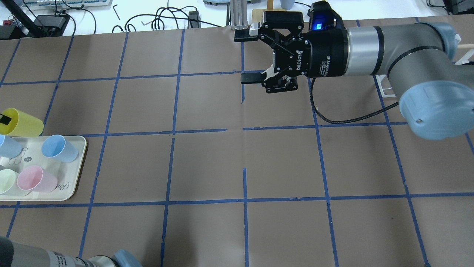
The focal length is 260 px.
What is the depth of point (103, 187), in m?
0.828
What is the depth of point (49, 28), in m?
1.223
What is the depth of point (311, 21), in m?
0.460
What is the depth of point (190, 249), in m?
0.739
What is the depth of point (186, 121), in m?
0.908
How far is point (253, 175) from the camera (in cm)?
81.2
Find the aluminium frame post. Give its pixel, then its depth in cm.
(238, 8), 97.3 cm
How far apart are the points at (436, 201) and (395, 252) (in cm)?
19.8
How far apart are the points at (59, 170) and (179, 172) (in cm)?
40.4
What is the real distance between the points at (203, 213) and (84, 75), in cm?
72.7
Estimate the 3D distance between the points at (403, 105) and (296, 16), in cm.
19.2
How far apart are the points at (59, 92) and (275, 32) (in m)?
0.946
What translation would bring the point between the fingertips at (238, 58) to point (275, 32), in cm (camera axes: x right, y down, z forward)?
5.8, -3.1, -3.8
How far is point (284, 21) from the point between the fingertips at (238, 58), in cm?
10.4
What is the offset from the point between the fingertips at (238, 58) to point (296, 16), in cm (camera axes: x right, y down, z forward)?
8.5, -4.3, -6.5
